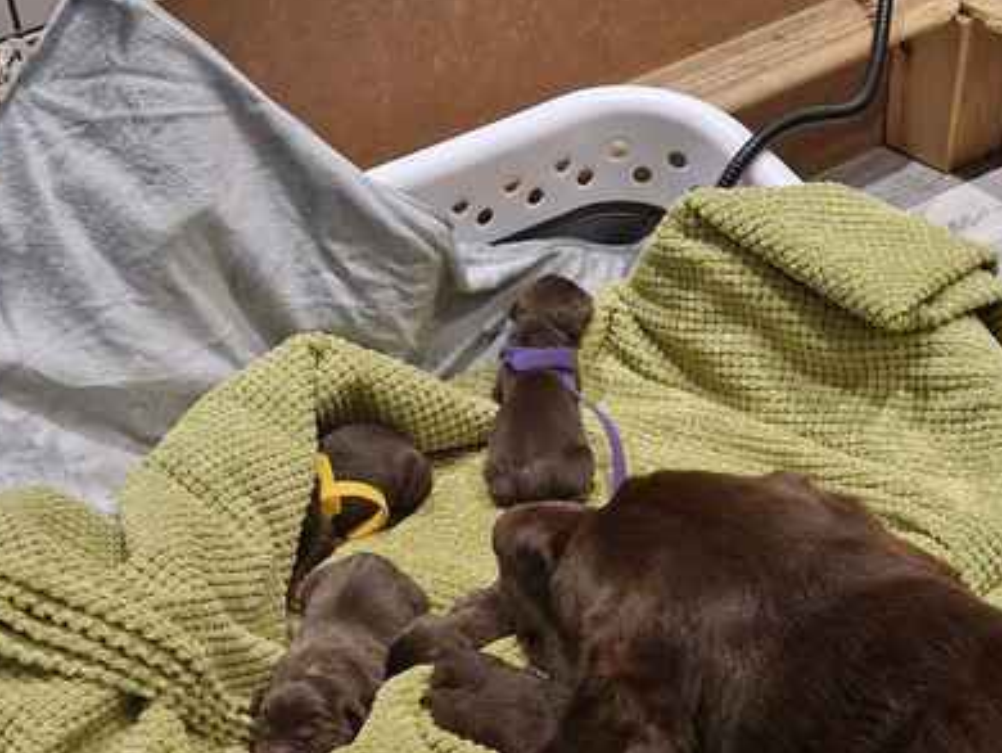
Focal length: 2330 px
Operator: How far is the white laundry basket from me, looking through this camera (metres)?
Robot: 1.78 metres.
